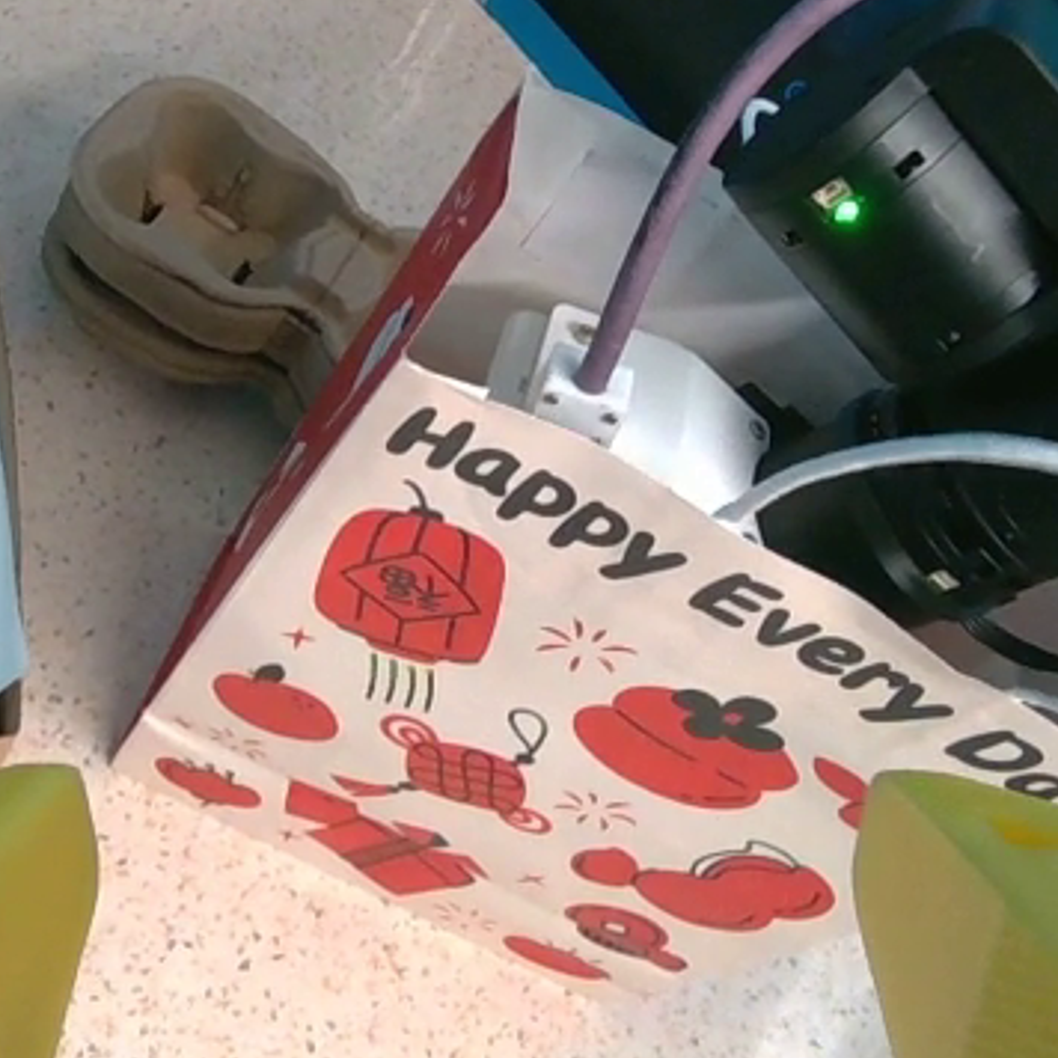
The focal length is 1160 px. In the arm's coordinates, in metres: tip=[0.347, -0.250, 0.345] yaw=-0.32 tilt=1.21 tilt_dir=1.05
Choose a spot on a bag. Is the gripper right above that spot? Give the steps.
Bag: pixel (699, 705)
Spot straight below the gripper: below the picture
Offset right in the picture ≈ 0.123 m
Offset up in the picture ≈ 0.087 m
Picture right, in the arm's axes = (cos(yaw), sin(yaw)) = (cos(-0.32), sin(-0.32)) = (0.949, -0.315)
Picture up, in the arm's axes = (-sin(yaw), cos(yaw)) = (0.315, 0.949)
Move = offset right * picture right + offset up * picture up = 0.123 * (0.949, -0.315) + 0.087 * (0.315, 0.949) = (0.144, 0.044) m
Goal = tip + move = (0.347, -0.250) + (0.144, 0.044) = (0.491, -0.206) m
Length of the move = sqrt(0.144^2 + 0.044^2) = 0.151 m
Lined up (within 0.02 m)? 0.151 >= 0.02, so no
